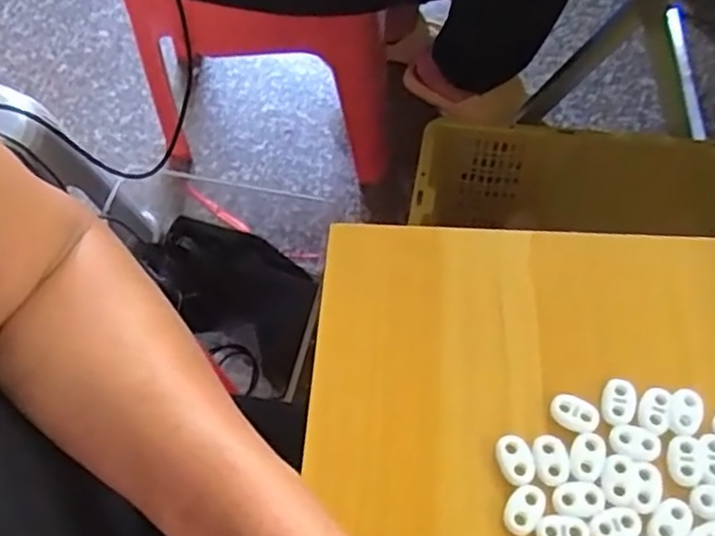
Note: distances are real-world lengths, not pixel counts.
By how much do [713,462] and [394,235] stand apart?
7.48 inches

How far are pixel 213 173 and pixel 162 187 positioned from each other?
0.079 meters

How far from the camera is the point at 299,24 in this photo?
764 millimetres

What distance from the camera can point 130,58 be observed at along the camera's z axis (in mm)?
1177

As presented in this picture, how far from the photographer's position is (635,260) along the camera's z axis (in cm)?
37.3

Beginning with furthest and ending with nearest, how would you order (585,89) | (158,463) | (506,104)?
(585,89), (506,104), (158,463)

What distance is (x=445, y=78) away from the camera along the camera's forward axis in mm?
977

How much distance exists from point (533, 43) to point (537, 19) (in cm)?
4.8

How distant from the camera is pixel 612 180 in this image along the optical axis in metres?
0.798

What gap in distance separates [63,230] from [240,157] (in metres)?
0.768

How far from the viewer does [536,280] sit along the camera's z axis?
15.08 inches

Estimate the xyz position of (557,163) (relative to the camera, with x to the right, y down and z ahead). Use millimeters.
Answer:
(230, -120, 800)

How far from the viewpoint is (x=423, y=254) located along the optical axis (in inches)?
15.22

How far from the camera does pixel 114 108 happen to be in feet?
3.726

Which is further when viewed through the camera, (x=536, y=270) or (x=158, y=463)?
(x=536, y=270)

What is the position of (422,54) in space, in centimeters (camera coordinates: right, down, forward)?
(9.0, -29.8, 97.7)

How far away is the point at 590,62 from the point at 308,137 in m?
0.451

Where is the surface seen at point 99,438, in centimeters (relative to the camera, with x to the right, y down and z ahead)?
(-11.3, 7.4, 30.7)

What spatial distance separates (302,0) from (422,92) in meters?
0.328

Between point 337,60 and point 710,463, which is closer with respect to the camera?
point 710,463

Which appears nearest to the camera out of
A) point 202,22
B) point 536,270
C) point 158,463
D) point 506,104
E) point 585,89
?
point 158,463

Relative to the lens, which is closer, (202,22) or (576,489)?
(576,489)

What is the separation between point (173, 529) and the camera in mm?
303
